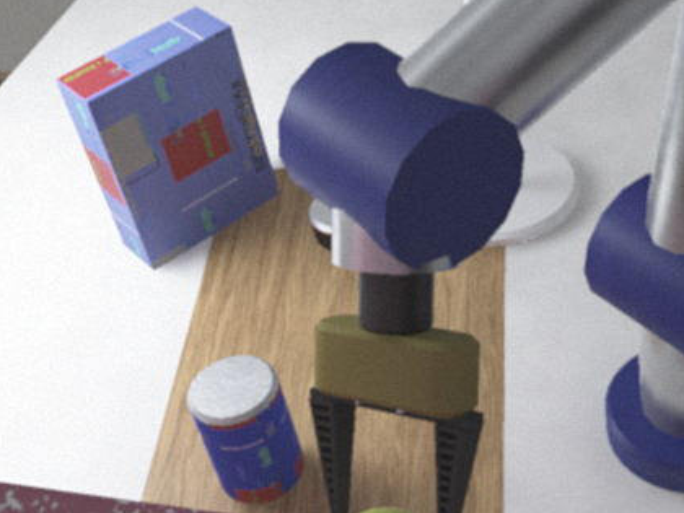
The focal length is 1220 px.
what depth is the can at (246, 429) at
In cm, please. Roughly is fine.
96 cm
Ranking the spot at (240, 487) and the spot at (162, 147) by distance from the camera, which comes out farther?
The spot at (162, 147)
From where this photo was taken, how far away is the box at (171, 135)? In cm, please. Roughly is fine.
122 cm
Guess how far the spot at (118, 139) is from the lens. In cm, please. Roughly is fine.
119 cm
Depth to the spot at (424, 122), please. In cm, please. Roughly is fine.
70 cm
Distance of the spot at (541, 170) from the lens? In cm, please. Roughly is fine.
126 cm
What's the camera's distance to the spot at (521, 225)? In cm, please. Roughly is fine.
120 cm
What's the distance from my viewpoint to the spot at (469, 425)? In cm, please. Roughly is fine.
76 cm
